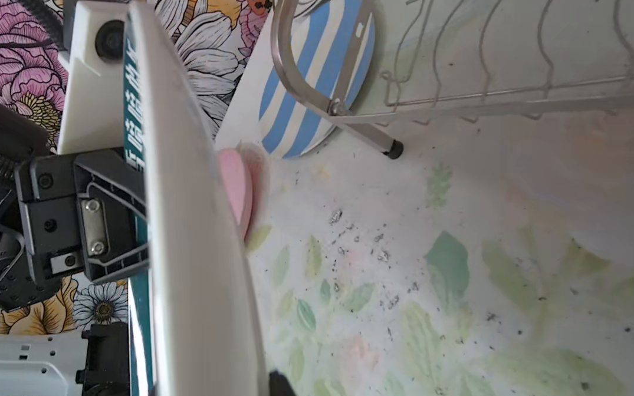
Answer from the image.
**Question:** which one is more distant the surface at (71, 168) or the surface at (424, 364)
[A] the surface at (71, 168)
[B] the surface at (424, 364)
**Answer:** B

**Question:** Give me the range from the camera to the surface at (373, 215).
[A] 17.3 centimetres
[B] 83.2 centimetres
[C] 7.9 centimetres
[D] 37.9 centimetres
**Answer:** D

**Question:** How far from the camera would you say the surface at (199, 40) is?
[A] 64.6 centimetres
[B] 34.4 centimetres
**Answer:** A

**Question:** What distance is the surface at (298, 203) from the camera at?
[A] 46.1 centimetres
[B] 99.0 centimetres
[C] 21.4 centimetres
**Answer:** A

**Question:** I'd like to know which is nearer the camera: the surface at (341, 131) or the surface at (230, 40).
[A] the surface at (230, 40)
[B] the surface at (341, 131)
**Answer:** B

